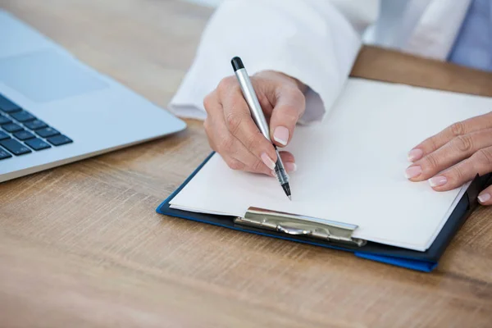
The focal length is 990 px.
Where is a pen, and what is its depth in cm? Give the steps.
Pixel: (260, 119)
Endpoints: (235, 56), (291, 199)
Size in the image = √((291 − 235)² + (199 − 56)²) = 154 px
Actual size ≈ 13.7 cm
Depth = focal length × actual size ÷ size in the image = 990 × 13.7 ÷ 154 = 88.1 cm
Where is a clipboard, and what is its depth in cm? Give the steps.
Pixel: (335, 229)
Endpoints: (158, 211), (453, 236)
Size in the image = √((453 − 158)² + (236 − 211)²) = 296 px
Actual size ≈ 23.8 cm
Depth = focal length × actual size ÷ size in the image = 990 × 23.8 ÷ 296 = 79.6 cm
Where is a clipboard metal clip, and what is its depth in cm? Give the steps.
Pixel: (301, 226)
Endpoints: (235, 218), (365, 241)
Size in the image = √((365 − 235)² + (241 − 218)²) = 132 px
Actual size ≈ 10.6 cm
Depth = focal length × actual size ÷ size in the image = 990 × 10.6 ÷ 132 = 79.5 cm
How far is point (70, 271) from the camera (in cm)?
77.2
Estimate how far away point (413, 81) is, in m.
1.061
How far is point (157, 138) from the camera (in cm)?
96.6
